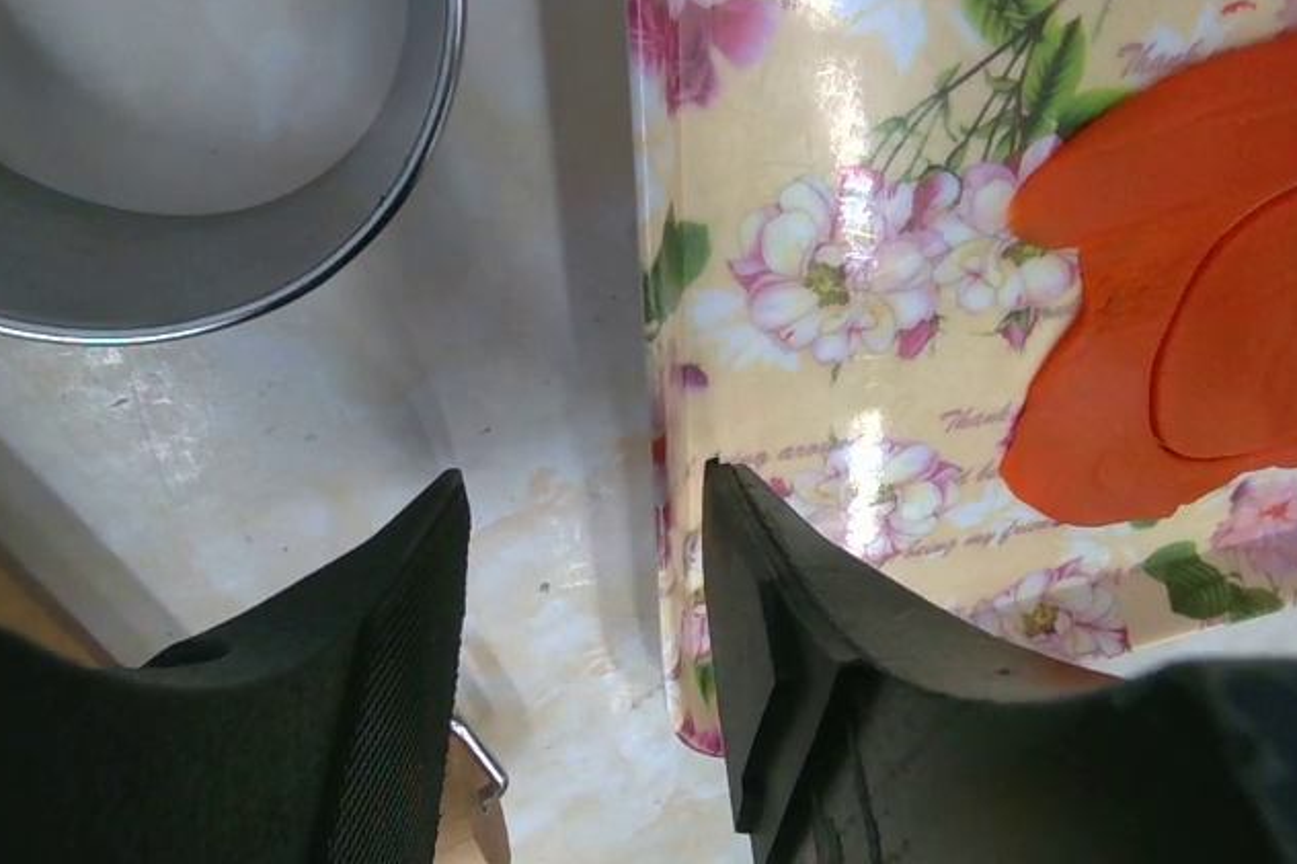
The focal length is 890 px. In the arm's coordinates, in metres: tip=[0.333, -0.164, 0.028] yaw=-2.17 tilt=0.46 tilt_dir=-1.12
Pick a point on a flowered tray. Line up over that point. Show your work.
Flowered tray: at (893, 27)
Spot straight below the gripper: (580, 445)
Gap right in the picture ≈ 0.047 m
Gap up in the picture ≈ 0.071 m
Picture right, in the arm's axes = (cos(yaw), sin(yaw)) = (cos(-2.17), sin(-2.17)) = (-0.564, -0.826)
Picture up, in the arm's axes = (-sin(yaw), cos(yaw)) = (0.826, -0.564)
Move = gap right * picture right + gap up * picture up = 0.047 * (-0.564, -0.826) + 0.071 * (0.826, -0.564) = (0.032, -0.079) m
Target = tip + move = (0.333, -0.164) + (0.032, -0.079) = (0.365, -0.243) m
Length of the move = sqrt(0.032^2 + (-0.079)^2) = 0.085 m
Lined up to begin with (within 0.02 m)? 0.085 >= 0.02, so no
